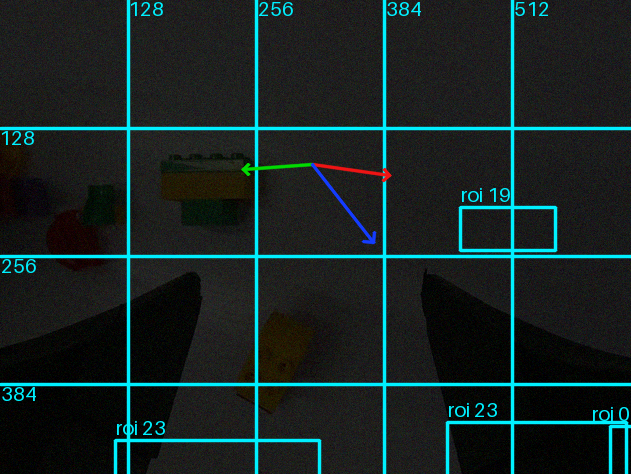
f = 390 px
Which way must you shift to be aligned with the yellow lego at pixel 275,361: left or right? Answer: Left
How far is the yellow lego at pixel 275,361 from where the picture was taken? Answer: 0.249 meters
